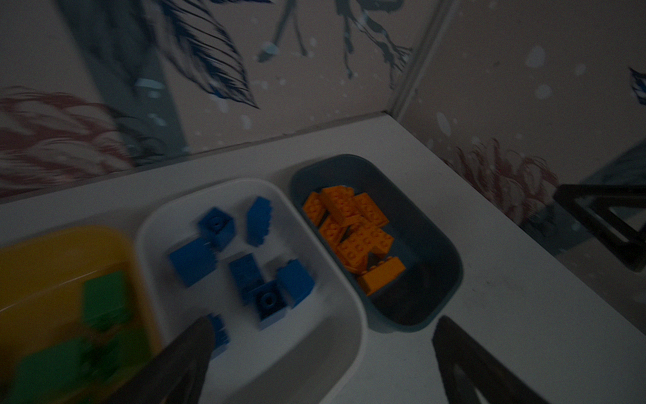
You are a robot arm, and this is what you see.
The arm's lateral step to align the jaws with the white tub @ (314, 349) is 0.007 m left.
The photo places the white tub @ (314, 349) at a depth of 0.257 m.
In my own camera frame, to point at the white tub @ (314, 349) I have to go down.
